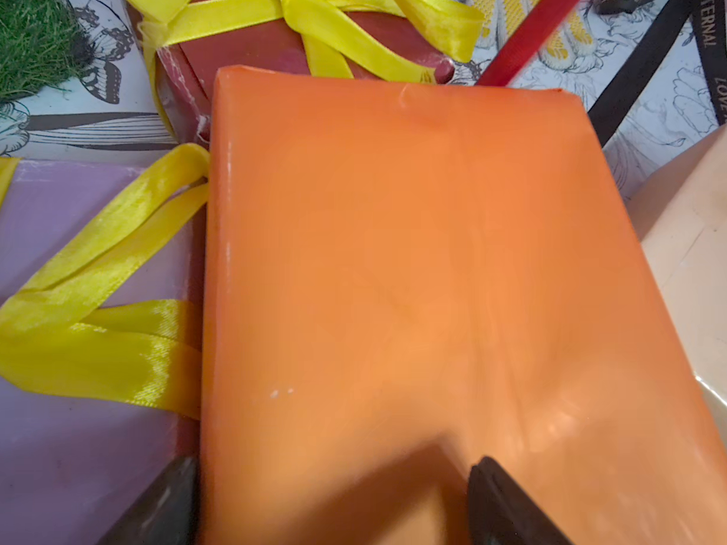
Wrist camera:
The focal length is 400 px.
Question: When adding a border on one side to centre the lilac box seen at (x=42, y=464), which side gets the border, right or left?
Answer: left

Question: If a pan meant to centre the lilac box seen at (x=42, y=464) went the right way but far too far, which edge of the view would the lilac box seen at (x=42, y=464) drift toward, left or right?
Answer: right

